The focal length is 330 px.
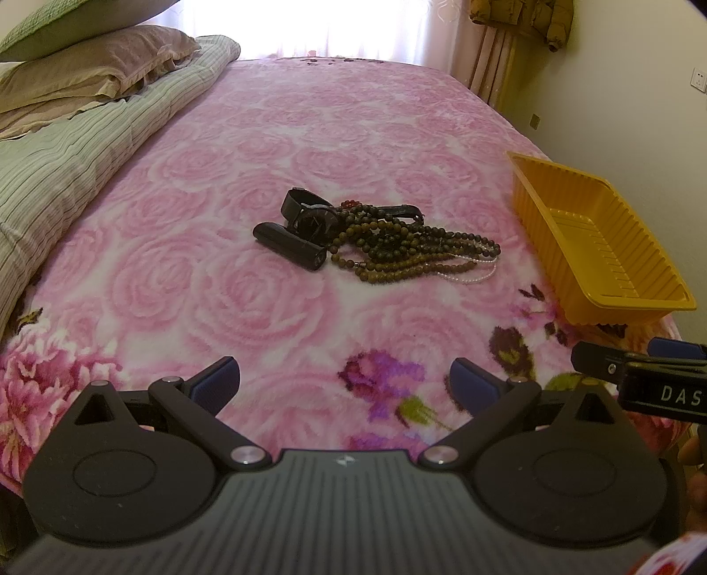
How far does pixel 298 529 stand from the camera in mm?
40

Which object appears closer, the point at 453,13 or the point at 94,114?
the point at 94,114

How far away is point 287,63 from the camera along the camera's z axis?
1012 mm

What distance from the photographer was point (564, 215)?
1.325 feet

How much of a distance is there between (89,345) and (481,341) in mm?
327

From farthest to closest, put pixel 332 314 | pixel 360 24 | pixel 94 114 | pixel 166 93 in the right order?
pixel 360 24, pixel 166 93, pixel 94 114, pixel 332 314

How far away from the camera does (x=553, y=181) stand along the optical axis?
378 millimetres

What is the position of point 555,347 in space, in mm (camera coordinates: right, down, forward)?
(190, 62, 247)

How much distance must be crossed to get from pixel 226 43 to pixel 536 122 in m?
1.755

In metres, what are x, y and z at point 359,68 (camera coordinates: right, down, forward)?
(0.052, -0.736, 0.990)

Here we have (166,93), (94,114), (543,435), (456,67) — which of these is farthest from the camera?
(456,67)

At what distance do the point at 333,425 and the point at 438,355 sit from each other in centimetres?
9.6

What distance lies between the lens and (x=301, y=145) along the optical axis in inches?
19.35

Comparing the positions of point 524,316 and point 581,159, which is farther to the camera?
point 581,159

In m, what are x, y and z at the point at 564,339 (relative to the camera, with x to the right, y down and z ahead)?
(0.206, 0.057, 0.254)

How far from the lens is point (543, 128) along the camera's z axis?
1556 mm

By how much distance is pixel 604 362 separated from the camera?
13.4 centimetres

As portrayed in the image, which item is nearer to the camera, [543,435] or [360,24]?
[543,435]

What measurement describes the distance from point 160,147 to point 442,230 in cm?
47.9

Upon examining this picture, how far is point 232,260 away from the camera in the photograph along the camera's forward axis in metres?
0.293

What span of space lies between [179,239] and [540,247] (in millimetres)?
387

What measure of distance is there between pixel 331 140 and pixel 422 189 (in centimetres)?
19.8

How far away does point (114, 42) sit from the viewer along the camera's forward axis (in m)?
0.396
